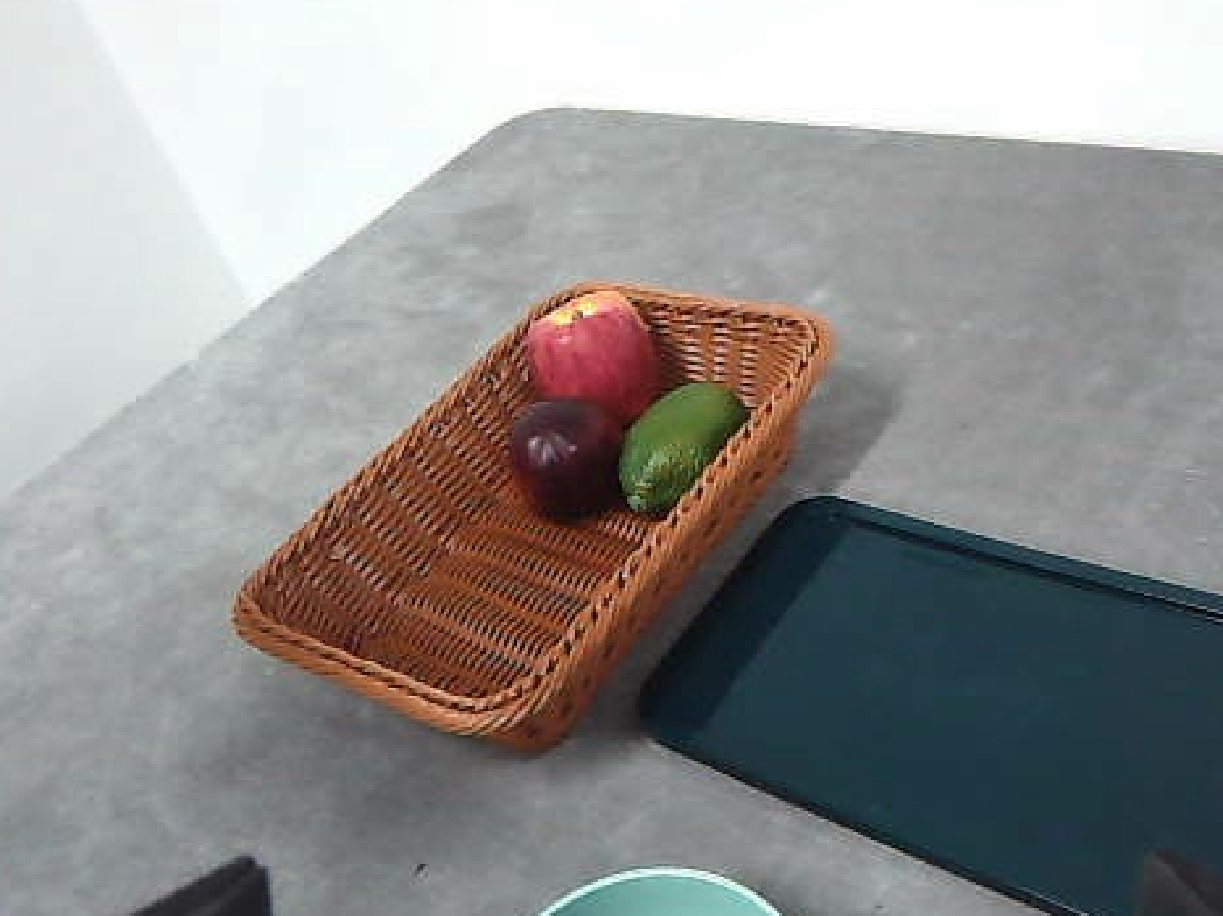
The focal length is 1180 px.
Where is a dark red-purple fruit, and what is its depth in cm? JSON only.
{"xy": [562, 458], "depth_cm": 59.0}
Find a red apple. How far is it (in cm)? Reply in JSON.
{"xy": [589, 347], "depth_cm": 62.2}
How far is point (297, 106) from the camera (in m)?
1.197
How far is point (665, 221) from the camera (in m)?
0.857
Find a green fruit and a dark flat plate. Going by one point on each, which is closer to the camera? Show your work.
Green fruit: at (683, 444), depth ≈ 57.8 cm
Dark flat plate: at (1009, 702), depth ≈ 49.4 cm
Depths: 49.4 < 57.8
Closer to the camera: dark flat plate
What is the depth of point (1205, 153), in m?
0.757
